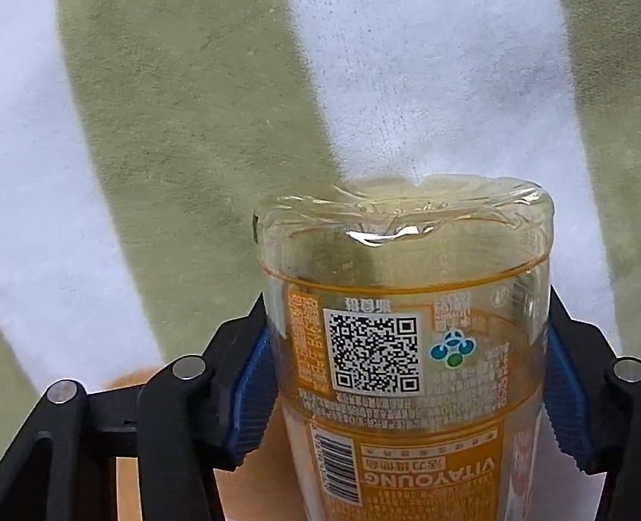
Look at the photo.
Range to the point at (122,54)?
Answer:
0.103 metres
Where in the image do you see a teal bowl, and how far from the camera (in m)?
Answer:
no teal bowl in view
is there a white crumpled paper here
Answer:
no
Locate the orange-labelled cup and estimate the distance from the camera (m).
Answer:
(404,350), 0.074 metres
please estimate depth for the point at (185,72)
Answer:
0.102 metres
